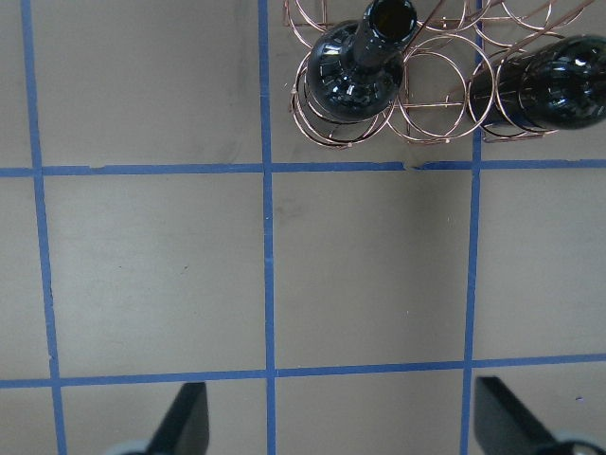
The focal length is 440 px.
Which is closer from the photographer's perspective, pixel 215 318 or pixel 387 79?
pixel 387 79

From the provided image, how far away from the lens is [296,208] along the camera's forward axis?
0.488m

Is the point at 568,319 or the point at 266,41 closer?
the point at 266,41

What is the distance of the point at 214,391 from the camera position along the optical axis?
510mm

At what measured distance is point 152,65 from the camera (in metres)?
0.458

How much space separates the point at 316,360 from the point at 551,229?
314 mm

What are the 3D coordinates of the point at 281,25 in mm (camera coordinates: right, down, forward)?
(-29, -210, 461)

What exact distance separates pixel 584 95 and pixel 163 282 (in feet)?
1.417

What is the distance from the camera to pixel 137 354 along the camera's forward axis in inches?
19.62

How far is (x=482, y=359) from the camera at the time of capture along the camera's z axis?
0.527m

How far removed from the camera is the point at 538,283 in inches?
20.41

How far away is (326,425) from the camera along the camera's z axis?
0.525 metres

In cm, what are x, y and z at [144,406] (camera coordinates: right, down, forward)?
(-19.1, 21.1, 50.7)

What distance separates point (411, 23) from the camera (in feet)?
0.732

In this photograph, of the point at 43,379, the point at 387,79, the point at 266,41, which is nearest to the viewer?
the point at 387,79

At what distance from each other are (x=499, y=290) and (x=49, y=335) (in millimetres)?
518

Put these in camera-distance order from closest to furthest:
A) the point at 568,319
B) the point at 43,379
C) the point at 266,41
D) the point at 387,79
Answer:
the point at 387,79
the point at 266,41
the point at 43,379
the point at 568,319

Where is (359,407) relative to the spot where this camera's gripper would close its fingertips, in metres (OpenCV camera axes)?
(0.050, 0.159, 0.365)

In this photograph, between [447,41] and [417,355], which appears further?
[417,355]

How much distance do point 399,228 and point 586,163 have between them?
230 millimetres

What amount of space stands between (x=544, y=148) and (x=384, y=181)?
18.7 cm

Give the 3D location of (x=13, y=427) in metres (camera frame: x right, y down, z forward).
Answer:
(-0.341, 0.235, 0.500)

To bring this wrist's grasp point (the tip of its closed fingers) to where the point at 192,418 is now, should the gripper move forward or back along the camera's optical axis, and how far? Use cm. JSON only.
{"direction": "back", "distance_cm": 3.3}

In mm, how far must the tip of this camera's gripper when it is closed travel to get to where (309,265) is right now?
338

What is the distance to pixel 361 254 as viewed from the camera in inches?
19.66

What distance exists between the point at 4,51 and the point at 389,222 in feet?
1.458

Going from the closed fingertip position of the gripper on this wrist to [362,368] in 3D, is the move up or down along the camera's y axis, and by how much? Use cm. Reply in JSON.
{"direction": "down", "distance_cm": 11.0}
